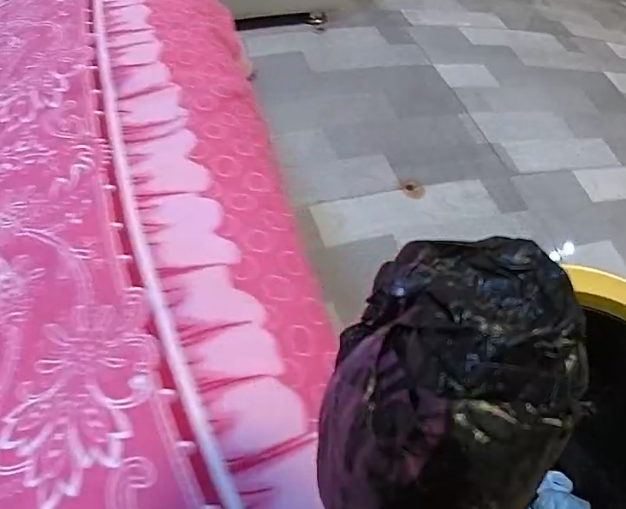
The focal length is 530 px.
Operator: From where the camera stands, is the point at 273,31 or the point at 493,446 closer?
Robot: The point at 493,446.
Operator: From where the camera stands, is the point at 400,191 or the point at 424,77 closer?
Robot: The point at 400,191.
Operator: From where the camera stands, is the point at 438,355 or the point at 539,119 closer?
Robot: The point at 438,355.
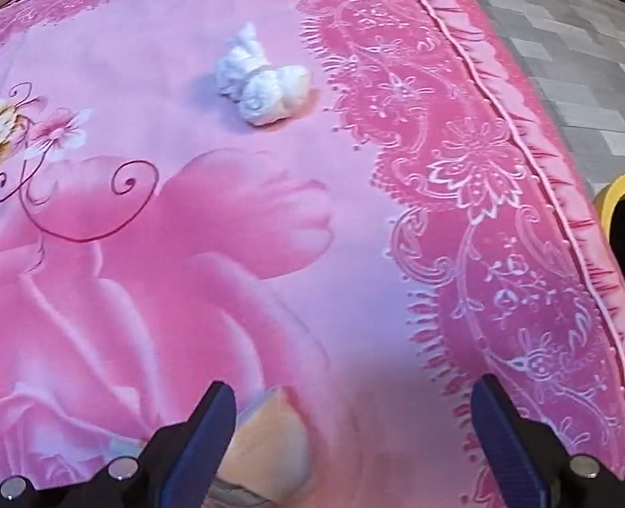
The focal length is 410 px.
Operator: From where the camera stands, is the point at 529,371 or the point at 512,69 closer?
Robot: The point at 529,371.
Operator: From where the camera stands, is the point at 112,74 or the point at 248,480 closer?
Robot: The point at 248,480.
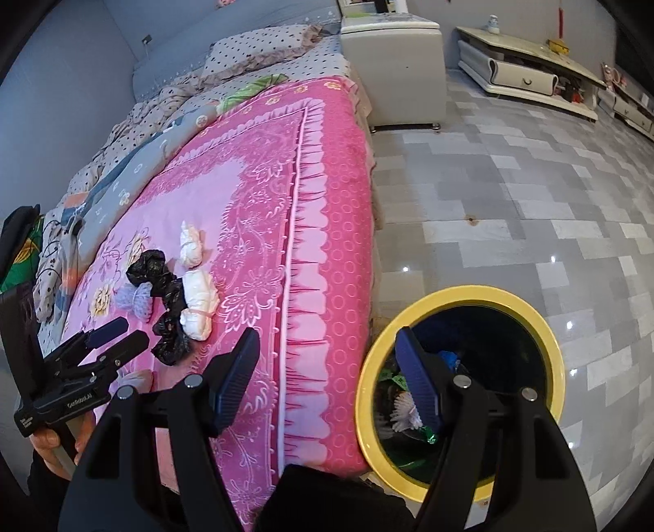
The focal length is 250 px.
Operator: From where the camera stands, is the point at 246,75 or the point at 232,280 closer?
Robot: The point at 232,280.
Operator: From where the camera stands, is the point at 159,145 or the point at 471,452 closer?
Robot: The point at 471,452.
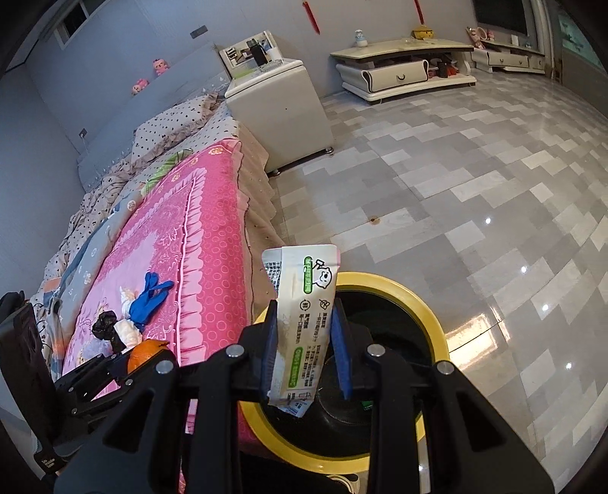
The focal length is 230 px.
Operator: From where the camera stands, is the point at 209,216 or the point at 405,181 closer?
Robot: The point at 209,216.
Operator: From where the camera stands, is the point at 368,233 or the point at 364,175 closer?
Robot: The point at 368,233.
